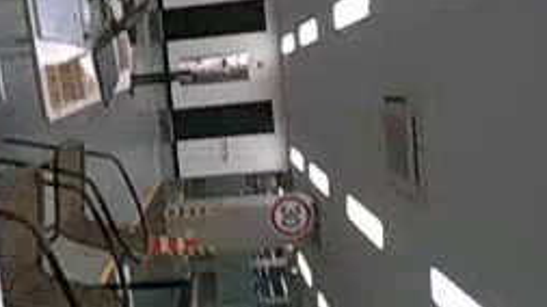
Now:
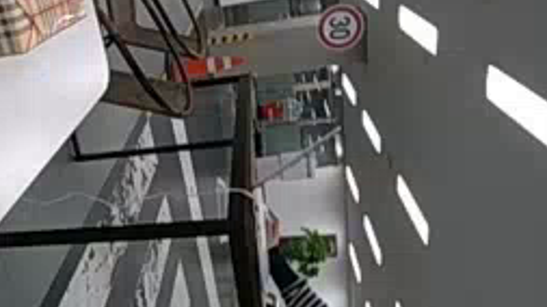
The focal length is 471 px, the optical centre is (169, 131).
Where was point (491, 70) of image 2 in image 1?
[434, 272]
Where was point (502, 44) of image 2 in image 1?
[441, 248]
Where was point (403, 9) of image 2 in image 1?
[350, 199]
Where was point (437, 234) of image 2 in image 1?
out of view
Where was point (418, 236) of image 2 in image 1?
out of view
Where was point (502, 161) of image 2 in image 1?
out of view
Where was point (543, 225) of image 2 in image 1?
out of view
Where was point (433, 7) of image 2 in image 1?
[376, 202]
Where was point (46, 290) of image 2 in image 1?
out of view
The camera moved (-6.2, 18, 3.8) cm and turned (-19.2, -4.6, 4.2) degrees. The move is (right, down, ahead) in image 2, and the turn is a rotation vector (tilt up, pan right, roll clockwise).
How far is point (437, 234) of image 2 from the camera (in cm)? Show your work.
Same point in image 1: out of view, so can't triangulate
Depth: about 523.5 cm
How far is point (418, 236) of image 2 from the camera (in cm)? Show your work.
Same point in image 1: out of view, so can't triangulate
Depth: about 580.6 cm
